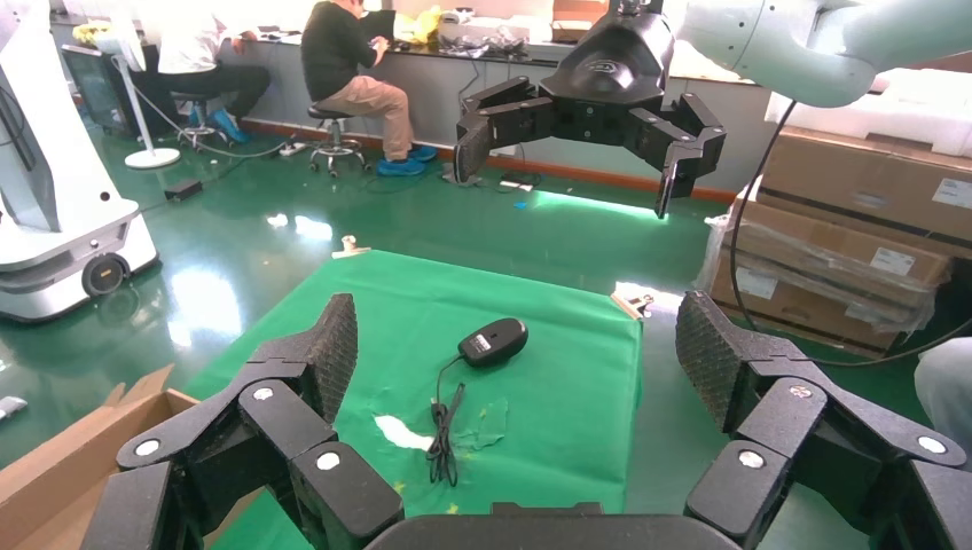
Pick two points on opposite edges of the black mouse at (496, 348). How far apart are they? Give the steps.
Actual size ≈ 6.2 cm
Opposite edges: (485, 325), (503, 361)
Size in the image = √((503 − 485)² + (361 − 325)²) = 40 px
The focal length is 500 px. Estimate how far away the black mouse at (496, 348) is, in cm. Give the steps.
Depth = focal length × actual size / size in the image = 500 × 6.2 / 40 = 77.5 cm
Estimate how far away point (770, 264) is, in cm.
188.6
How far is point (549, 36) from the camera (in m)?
2.96
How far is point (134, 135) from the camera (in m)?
3.86
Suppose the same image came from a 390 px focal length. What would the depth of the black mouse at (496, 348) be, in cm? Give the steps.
Depth = focal length × actual size / size in the image = 390 × 6.2 / 40 = 60.5 cm
